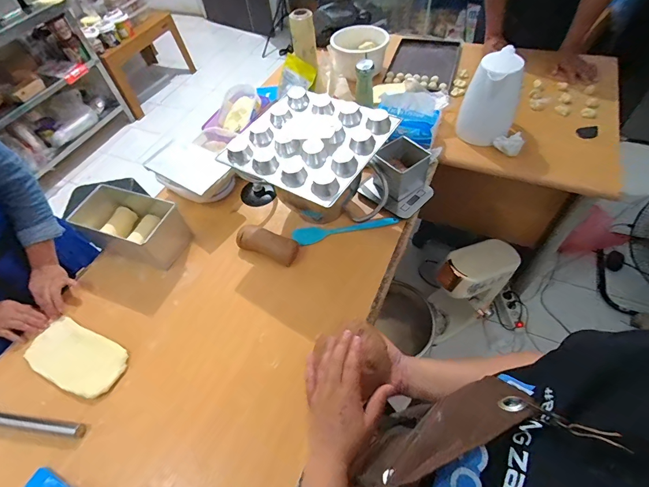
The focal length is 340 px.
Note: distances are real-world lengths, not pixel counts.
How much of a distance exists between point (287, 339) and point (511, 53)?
2.949ft

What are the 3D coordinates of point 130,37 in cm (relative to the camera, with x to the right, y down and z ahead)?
(-124.6, -132.7, 220.4)

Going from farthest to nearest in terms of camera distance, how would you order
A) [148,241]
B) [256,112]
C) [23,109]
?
[23,109]
[256,112]
[148,241]

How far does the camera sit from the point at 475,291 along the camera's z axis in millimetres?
1092

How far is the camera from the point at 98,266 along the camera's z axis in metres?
0.863

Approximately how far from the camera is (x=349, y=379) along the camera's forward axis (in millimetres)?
421

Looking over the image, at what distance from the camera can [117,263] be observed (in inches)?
33.98

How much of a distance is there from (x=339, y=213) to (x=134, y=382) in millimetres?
572

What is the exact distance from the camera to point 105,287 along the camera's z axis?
2.709 feet

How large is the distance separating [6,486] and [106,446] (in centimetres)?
16.0

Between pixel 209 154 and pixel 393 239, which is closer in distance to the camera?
pixel 393 239

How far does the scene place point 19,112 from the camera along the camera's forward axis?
1.844 meters

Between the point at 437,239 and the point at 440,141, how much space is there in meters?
0.733

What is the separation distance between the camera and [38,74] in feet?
6.326

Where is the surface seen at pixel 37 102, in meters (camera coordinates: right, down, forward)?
(-1.599, -0.787, 1.912)

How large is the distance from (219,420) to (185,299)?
0.290 m

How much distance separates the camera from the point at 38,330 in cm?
77.1

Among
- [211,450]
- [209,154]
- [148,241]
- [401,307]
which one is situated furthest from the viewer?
[401,307]

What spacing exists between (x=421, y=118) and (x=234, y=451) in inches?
35.34

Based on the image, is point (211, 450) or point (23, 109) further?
point (23, 109)

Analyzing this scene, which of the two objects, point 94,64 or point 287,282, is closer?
point 287,282

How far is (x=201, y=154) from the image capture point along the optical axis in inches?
36.54

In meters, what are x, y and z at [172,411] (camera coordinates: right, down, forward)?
(-0.290, 0.321, 0.653)
